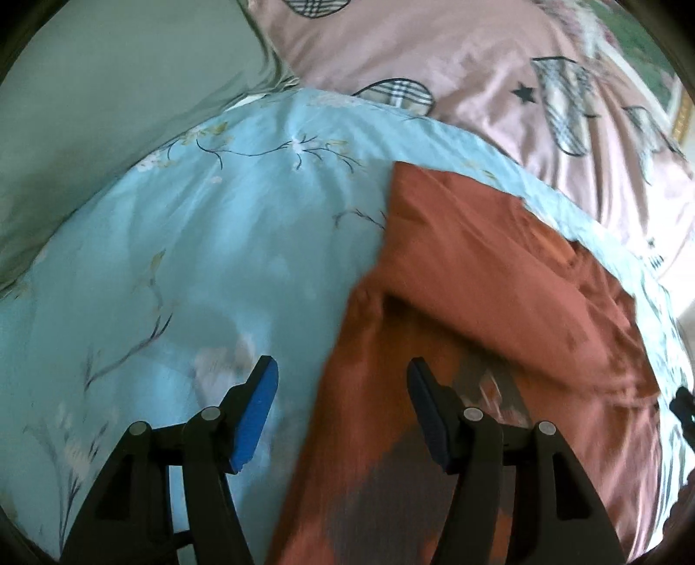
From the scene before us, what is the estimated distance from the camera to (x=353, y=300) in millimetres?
151

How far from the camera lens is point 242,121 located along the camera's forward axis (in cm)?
27.8

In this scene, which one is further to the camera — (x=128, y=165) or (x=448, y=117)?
(x=448, y=117)

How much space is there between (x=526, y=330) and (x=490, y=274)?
0.186 feet

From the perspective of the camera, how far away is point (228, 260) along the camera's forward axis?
166 millimetres

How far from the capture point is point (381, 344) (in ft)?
0.467

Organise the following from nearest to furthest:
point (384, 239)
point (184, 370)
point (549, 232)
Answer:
point (184, 370) < point (384, 239) < point (549, 232)

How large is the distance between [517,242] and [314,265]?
0.800 feet

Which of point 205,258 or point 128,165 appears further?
point 128,165

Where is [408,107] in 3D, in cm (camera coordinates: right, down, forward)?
(11.7, -32.7, 38.4)

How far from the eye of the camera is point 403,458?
10.9 cm

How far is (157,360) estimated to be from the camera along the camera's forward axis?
0.378 ft

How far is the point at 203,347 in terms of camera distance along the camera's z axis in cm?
12.9

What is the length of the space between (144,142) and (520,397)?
411mm

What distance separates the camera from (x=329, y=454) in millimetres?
105

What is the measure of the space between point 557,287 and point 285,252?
285 millimetres

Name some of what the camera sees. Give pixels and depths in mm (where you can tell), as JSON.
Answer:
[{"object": "rust-red sweater", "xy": [499, 270], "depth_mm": 212}, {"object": "light-blue floral sheet", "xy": [195, 243], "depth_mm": 168}, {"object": "green pillow", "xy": [108, 108]}]

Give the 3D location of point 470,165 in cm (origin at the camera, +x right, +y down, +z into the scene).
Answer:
(18.8, -18.6, 33.2)
